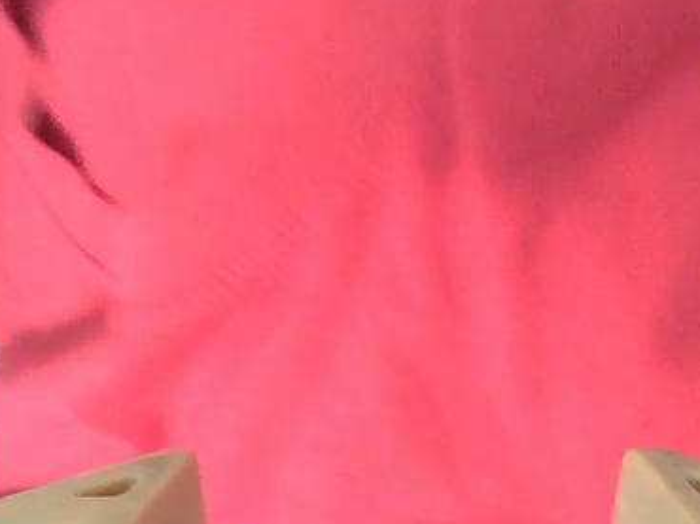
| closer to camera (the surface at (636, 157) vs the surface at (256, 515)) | The surface at (636, 157) |
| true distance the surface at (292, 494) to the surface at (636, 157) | 10.9cm |
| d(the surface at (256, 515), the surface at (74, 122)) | 10.7cm |
